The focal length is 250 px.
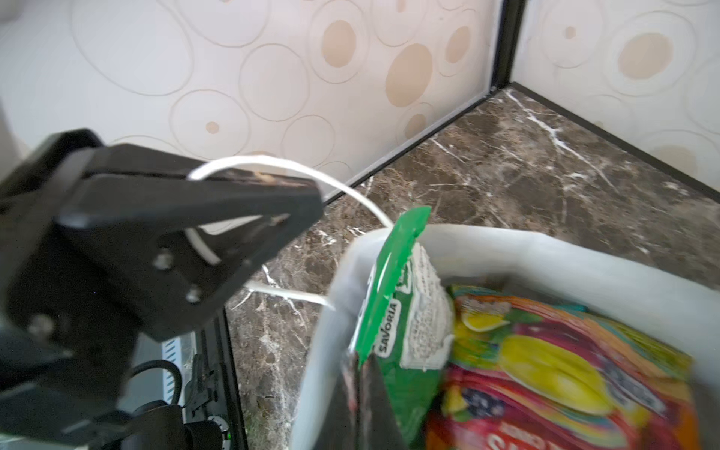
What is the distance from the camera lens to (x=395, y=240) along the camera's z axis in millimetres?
109

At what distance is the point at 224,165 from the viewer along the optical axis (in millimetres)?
96

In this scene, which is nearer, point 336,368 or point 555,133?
point 336,368

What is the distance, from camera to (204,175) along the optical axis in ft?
0.307

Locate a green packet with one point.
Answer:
[393,311]

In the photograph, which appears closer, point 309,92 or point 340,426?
point 340,426

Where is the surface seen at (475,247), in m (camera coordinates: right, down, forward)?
(0.071, 0.014, 0.155)

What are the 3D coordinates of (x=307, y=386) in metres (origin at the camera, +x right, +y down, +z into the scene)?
(-0.026, 0.075, 0.124)

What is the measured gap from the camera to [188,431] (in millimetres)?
300

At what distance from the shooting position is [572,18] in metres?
0.403

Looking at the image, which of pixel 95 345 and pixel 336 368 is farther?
pixel 336 368

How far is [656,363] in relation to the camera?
134 millimetres

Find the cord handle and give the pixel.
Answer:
(351, 190)

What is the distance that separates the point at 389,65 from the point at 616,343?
1.480 ft

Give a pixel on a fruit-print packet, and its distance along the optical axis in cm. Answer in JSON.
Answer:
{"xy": [546, 370], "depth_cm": 13.9}

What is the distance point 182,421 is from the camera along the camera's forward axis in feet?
0.956

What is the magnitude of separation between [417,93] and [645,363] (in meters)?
0.493

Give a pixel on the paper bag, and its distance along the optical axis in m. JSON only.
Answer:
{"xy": [526, 243], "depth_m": 0.142}

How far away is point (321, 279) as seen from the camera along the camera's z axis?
1.453ft

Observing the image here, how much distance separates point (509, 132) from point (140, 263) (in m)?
0.556

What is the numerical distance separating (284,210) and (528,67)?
0.620 meters
